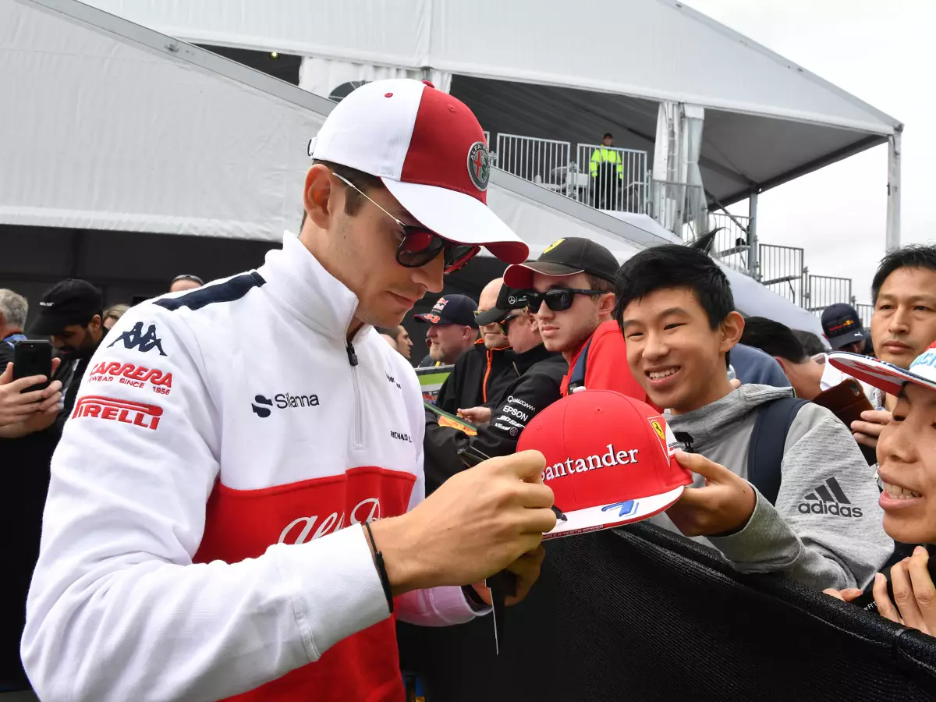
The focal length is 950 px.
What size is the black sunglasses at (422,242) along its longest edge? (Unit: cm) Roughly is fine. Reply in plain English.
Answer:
The real-world length of the black sunglasses at (422,242) comes to approximately 17 cm.
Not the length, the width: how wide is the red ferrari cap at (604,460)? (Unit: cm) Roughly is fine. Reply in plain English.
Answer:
The estimated width of the red ferrari cap at (604,460) is 16 cm.
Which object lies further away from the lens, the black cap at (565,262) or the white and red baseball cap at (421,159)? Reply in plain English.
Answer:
Looking at the black cap at (565,262) and the white and red baseball cap at (421,159), the one further back is the black cap.
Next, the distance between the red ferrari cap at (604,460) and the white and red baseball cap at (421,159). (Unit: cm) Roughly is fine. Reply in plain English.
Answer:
In the real scene, the red ferrari cap at (604,460) and the white and red baseball cap at (421,159) are separated by 36 cm, point to point.
